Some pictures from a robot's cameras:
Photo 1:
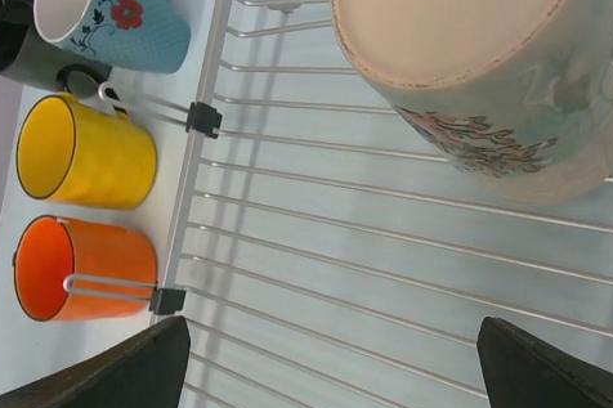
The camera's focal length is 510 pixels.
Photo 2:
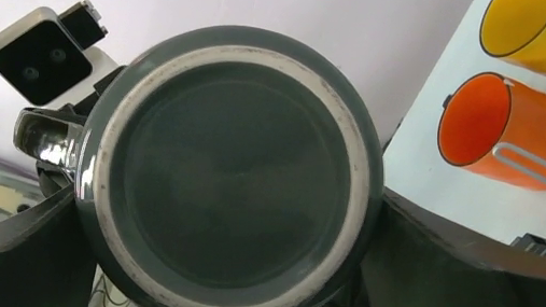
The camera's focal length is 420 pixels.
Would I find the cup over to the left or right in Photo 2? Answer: Right
